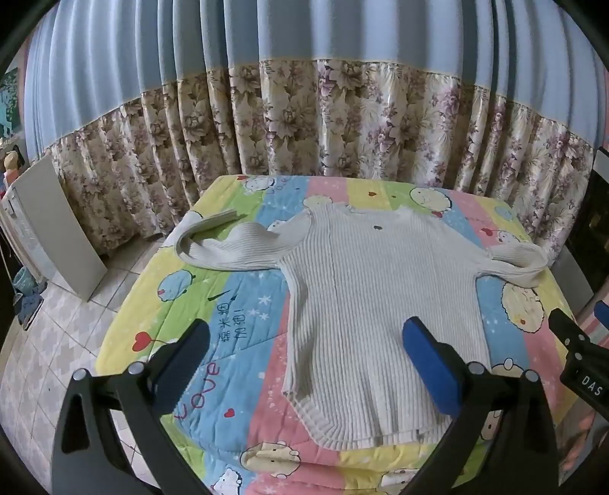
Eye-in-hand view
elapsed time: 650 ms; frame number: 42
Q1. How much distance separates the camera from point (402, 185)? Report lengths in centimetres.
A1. Looks like 68.3 centimeters.

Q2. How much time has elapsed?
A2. The elapsed time is 650 ms.

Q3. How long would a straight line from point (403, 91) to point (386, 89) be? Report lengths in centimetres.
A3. Somewhere around 6.8 centimeters.

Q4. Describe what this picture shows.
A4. A pale knitted sweater is spread out on a colourful cartoon-print quilt in front of blue and floral curtains, with black gripper fingers in the foreground.

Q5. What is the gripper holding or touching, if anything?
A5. Nothing that can be seen

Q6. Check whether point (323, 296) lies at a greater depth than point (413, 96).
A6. Nope

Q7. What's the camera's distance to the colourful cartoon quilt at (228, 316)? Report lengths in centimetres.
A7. I'd estimate 35.9 centimeters.

